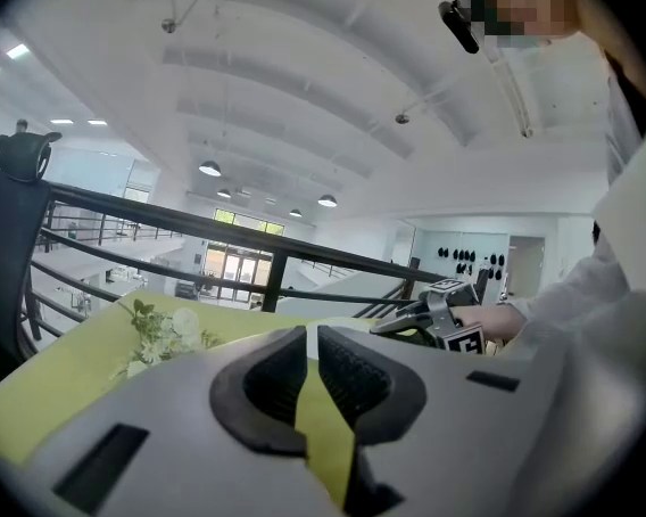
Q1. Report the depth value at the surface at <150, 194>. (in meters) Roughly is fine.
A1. approximately 2.85 meters

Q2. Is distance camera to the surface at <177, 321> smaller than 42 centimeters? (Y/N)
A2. Y

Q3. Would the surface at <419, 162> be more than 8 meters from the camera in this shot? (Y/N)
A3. N

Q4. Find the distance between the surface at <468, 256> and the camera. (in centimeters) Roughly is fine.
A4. approximately 374 centimeters

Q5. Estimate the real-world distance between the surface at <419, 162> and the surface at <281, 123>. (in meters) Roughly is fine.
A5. approximately 3.22 meters

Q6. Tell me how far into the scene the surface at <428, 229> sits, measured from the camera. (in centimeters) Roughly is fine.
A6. approximately 458 centimeters

